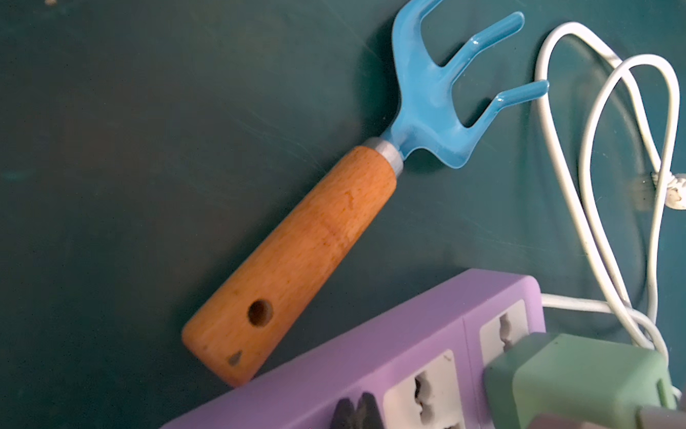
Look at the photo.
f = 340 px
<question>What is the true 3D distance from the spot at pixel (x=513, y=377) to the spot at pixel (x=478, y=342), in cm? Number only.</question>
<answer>1.4</answer>
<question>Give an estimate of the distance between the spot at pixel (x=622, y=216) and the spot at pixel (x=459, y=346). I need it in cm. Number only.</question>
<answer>26.3</answer>
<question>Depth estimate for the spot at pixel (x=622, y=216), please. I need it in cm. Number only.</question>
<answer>28.1</answer>
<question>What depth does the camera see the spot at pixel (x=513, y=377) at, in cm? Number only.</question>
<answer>10.9</answer>
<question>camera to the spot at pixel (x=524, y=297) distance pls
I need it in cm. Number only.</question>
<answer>13.1</answer>
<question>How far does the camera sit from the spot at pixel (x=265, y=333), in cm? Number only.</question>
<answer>9.4</answer>
